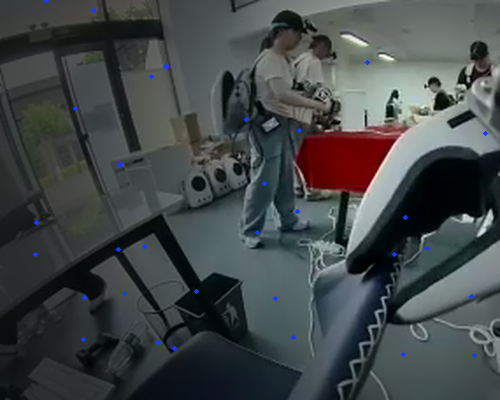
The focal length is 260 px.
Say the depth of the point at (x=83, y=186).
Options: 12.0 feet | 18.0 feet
12.0 feet
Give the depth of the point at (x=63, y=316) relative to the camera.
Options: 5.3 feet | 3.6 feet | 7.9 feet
5.3 feet
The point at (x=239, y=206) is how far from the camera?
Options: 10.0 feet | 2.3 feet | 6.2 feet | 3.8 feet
10.0 feet
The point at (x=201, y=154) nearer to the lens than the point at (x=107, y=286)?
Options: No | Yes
No
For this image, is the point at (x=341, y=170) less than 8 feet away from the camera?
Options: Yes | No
Yes
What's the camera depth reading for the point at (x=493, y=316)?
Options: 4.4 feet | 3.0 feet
3.0 feet
